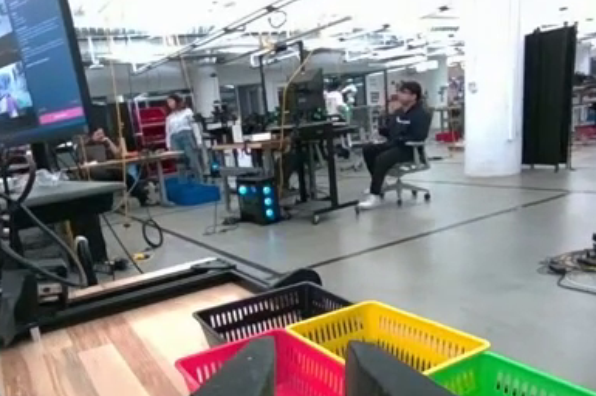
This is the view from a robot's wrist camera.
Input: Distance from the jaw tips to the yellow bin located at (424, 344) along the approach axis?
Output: 32.2 centimeters
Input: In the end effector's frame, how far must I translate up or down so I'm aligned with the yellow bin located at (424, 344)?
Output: Down: 17.6 centimeters
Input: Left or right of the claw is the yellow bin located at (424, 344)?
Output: Right
